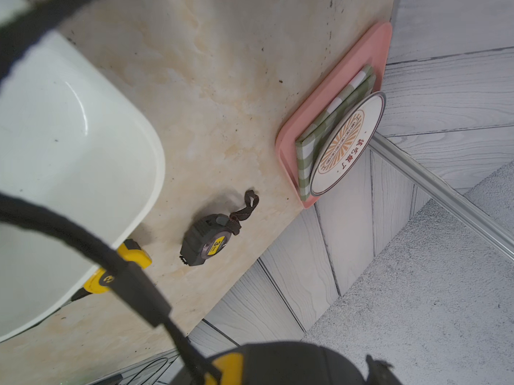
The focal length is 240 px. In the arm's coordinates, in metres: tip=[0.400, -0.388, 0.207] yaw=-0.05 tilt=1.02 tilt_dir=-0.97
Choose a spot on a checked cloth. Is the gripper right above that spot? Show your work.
Checked cloth: at (304, 167)
Spot straight below the gripper: (54, 102)
Gap right in the picture ≈ 0.198 m
Gap up in the picture ≈ -0.225 m
Picture right, in the arm's axes = (cos(yaw), sin(yaw)) = (cos(-0.05), sin(-0.05)) = (0.999, -0.050)
Picture up, in the arm's axes = (-sin(yaw), cos(yaw)) = (0.050, 0.999)
Move = gap right · picture right + gap up · picture up = 0.198 · (0.999, -0.050) + (-0.225) · (0.050, 0.999) = (0.187, -0.235) m
Target = tip + move = (0.400, -0.388) + (0.187, -0.235) = (0.587, -0.623) m
Length of the move = √(0.187² + (-0.235)²) = 0.300 m
Lined up (within 0.02 m)? 0.300 ≥ 0.02, so no
